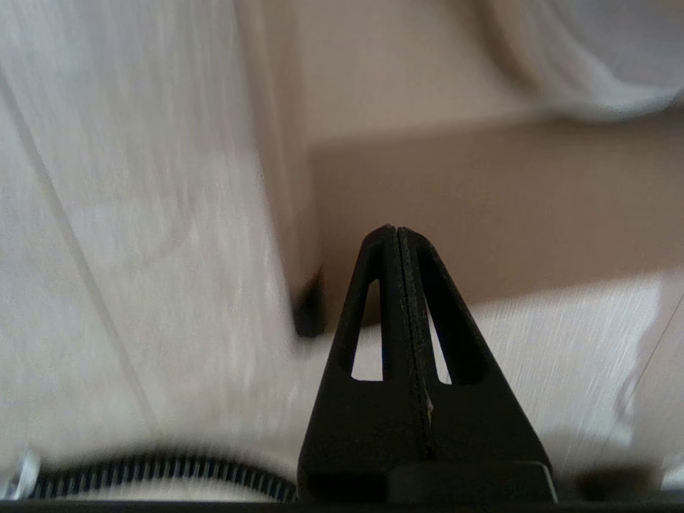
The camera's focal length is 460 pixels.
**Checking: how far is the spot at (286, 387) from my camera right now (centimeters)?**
33.1

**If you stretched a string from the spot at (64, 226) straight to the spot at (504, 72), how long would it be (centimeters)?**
21.7

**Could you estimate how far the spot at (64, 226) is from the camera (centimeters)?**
22.7

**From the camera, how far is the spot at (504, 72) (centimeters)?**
20.4

